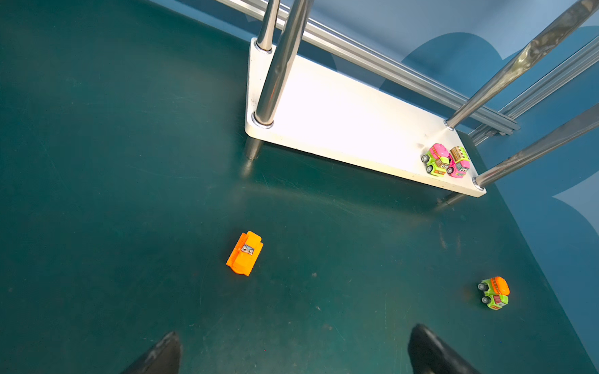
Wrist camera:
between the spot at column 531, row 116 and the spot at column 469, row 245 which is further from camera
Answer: the spot at column 531, row 116
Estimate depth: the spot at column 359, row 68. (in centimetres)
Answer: 55.7 cm
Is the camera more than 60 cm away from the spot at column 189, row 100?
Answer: no
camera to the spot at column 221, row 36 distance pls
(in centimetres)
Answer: 46.3 cm
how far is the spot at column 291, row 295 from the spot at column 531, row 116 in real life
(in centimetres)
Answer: 82.7 cm
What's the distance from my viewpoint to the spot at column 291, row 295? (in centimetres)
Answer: 26.7 cm
